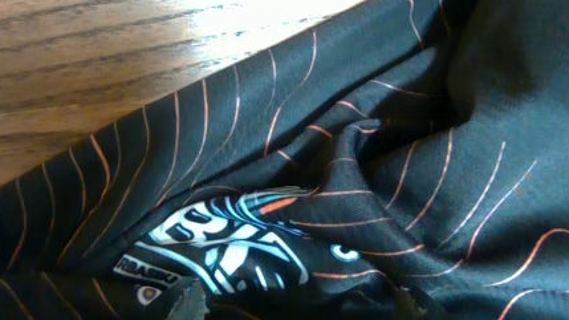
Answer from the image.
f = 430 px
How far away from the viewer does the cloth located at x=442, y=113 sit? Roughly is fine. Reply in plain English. The scene depth at the cloth located at x=442, y=113 is 12 cm.
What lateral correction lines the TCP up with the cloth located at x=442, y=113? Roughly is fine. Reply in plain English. Taken left-right from the claw, the cloth located at x=442, y=113 is located 4 cm to the right.
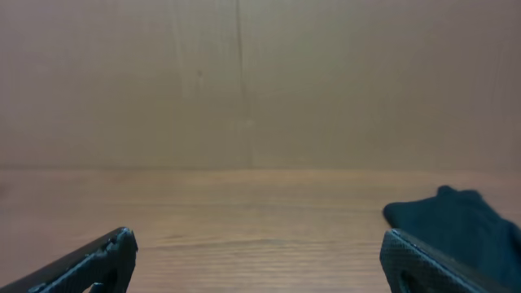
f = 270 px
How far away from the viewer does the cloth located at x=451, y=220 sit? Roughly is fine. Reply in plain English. The scene depth at the cloth located at x=451, y=220 is 40 cm.
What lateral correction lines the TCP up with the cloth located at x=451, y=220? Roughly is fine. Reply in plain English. Taken left-right from the claw, the cloth located at x=451, y=220 is located 30 cm to the right.
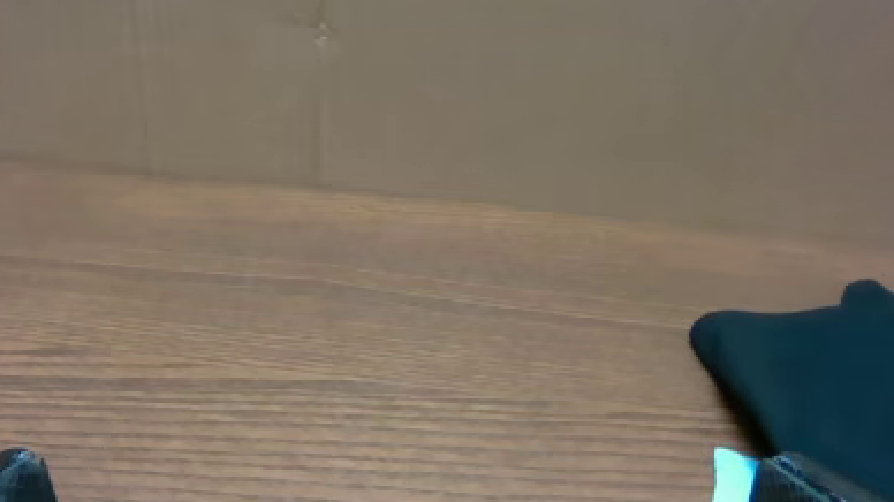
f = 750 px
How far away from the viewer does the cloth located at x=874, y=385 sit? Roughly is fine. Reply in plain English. The scene depth at the cloth located at x=874, y=385 is 38 cm.
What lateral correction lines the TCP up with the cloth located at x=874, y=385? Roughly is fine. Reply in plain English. Taken left-right from the claw, the cloth located at x=874, y=385 is located 24 cm to the right.
